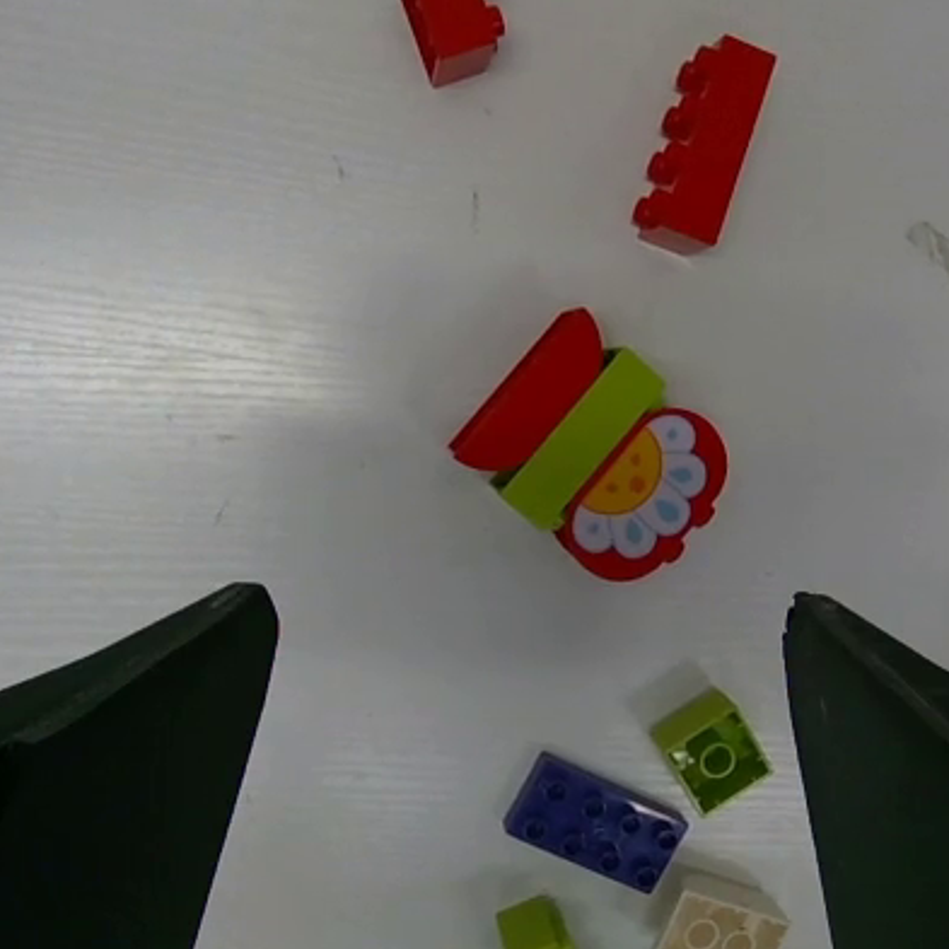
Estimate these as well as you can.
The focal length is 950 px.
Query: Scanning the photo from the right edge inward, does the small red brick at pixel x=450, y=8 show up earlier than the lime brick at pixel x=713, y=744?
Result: No.
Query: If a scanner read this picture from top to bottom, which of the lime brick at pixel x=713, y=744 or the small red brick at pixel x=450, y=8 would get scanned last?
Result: The lime brick.
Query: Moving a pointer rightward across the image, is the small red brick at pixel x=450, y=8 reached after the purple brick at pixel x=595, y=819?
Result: No.
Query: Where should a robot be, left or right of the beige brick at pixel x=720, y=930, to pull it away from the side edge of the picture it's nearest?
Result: Left.
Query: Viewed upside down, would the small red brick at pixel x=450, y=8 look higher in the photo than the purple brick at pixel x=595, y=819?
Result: No.
